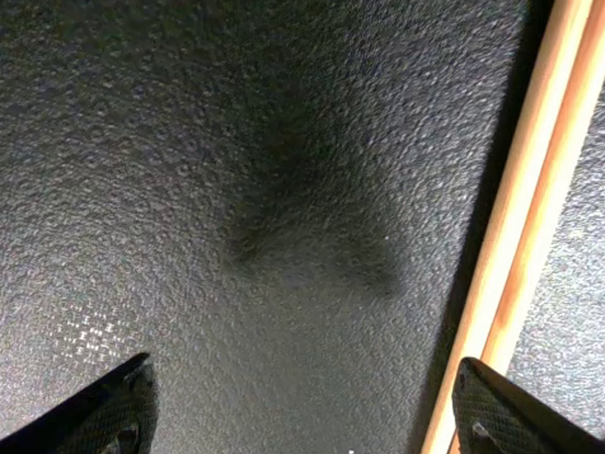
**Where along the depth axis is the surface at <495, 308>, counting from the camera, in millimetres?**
109

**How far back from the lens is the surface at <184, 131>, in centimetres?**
9.5

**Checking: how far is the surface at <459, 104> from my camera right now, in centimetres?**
9.0

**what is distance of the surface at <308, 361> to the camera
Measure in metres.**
0.126

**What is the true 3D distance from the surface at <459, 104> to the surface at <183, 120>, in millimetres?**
62

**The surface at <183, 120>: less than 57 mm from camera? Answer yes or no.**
No.

